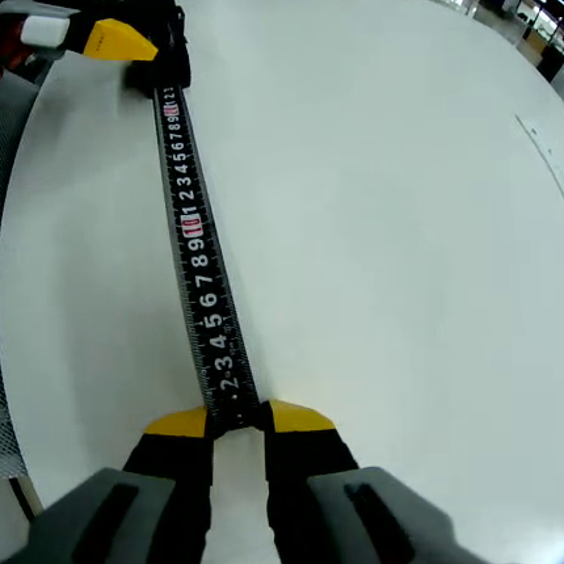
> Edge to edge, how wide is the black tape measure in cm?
2.2
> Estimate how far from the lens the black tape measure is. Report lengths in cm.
11.9
